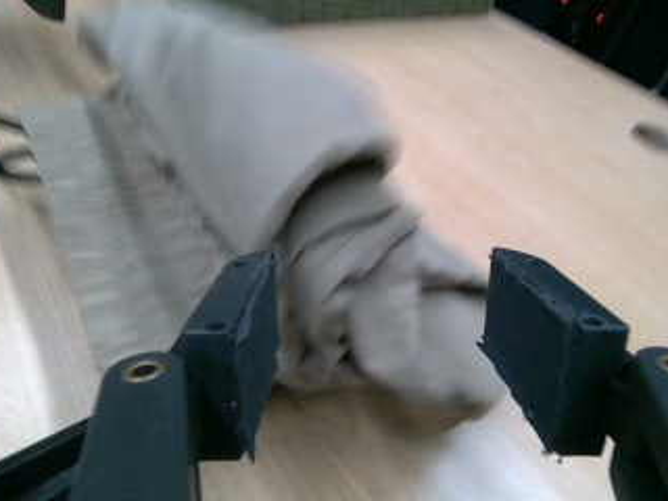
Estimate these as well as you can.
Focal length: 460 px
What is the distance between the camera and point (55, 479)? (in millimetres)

Point (55, 479) sits about 63 mm away.

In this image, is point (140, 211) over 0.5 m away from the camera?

no

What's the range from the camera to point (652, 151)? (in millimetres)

Point (652, 151) sits about 380 mm away.

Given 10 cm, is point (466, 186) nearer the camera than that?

no

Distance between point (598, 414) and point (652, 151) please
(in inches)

~15.8 in

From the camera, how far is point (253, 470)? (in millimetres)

It's about 164 mm away.

